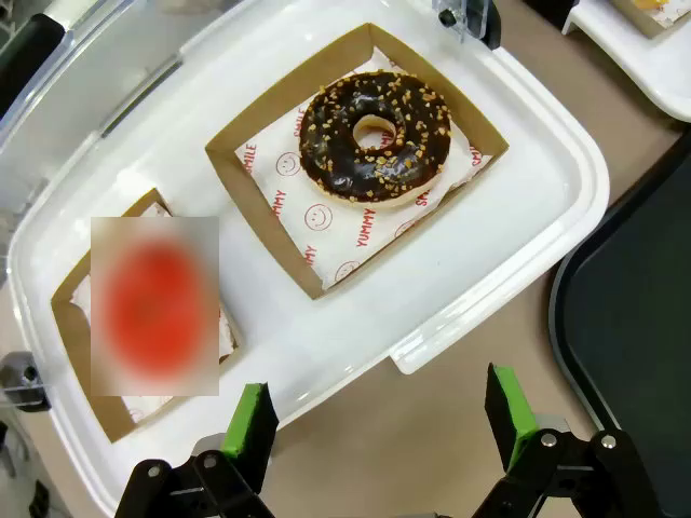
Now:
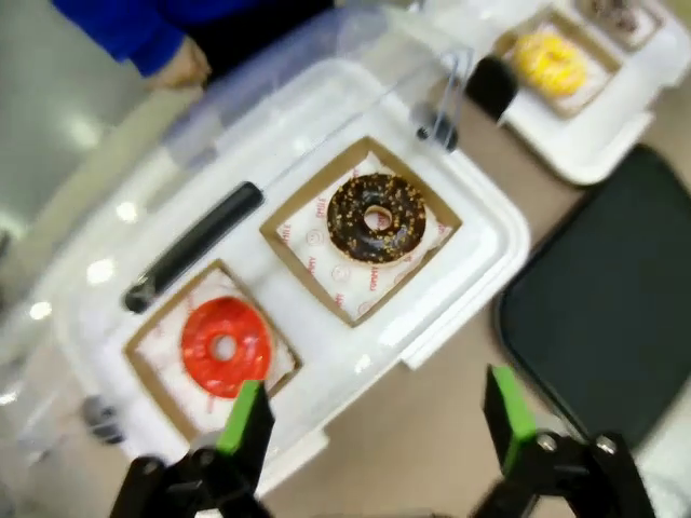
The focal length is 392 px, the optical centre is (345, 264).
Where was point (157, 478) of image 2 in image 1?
on the gripper
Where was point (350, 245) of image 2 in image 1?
[323, 169]
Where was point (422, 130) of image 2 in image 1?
[447, 12]
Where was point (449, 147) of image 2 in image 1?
[488, 39]
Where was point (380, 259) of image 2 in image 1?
[369, 194]
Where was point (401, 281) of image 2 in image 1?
[404, 232]
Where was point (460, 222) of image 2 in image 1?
[504, 146]
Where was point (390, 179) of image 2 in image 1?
[397, 77]
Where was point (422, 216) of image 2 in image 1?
[444, 131]
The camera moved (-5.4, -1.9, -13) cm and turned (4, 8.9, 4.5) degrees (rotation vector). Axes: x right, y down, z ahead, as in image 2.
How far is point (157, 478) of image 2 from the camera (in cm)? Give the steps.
In image 1: it moves with the camera, so can't triangulate
Depth by eye ≈ 8.2 cm
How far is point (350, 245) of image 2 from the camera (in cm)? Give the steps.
In image 1: (323, 169)
Lens distortion: small
Without the rotation = (323, 169) rotated by (-4, -8.9, -4.5) degrees = (255, 200)
Disparity in x = 255 - 350 = -95 px
Pixels from centre = 255 - 345 = -90 px
Depth = (focal length * move right - pixels from centre * move ahead) / disparity = (392 * (-5.4) - (-90) * (-13)) / (-95) = (-2116.8 - 1170) / (-95) = -3286.8 / (-95) = 34.6 cm
